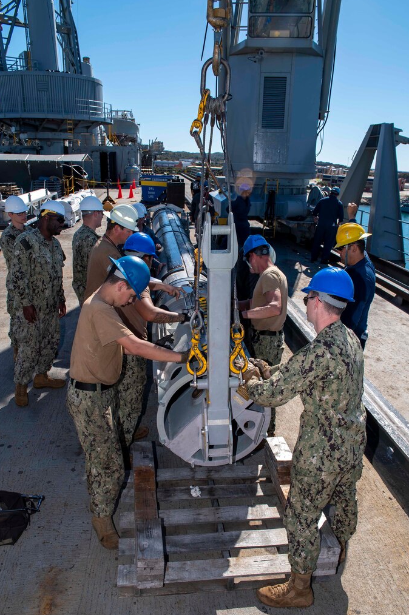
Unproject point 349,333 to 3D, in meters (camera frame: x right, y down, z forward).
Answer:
(0.80, 0.14, 2.35)

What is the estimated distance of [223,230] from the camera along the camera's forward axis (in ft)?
8.00

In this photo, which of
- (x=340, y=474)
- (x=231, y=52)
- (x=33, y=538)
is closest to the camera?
(x=340, y=474)

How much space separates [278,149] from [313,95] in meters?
1.47

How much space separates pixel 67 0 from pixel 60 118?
8.13m

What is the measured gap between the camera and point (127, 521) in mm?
2778

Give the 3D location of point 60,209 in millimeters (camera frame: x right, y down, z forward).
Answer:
(-1468, -1001, 4346)

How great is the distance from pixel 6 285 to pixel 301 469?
11.4 ft

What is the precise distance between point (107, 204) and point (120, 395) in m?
7.88

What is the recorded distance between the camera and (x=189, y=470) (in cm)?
320

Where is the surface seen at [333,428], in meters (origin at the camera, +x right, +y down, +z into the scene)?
(0.70, 0.65, 2.29)

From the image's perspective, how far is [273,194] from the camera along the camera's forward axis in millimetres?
10662

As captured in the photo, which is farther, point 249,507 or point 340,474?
point 249,507

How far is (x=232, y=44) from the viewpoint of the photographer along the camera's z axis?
427 inches

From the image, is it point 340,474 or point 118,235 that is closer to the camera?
point 340,474

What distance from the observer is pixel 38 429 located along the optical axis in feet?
13.0

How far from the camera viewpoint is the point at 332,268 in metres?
2.34

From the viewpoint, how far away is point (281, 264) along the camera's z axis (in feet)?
31.5

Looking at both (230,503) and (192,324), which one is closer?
(192,324)

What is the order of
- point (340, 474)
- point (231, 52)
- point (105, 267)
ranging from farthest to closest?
point (231, 52), point (105, 267), point (340, 474)

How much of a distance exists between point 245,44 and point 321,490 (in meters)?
10.4

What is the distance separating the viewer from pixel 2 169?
15.8 metres

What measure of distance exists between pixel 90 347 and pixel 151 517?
1.15 m
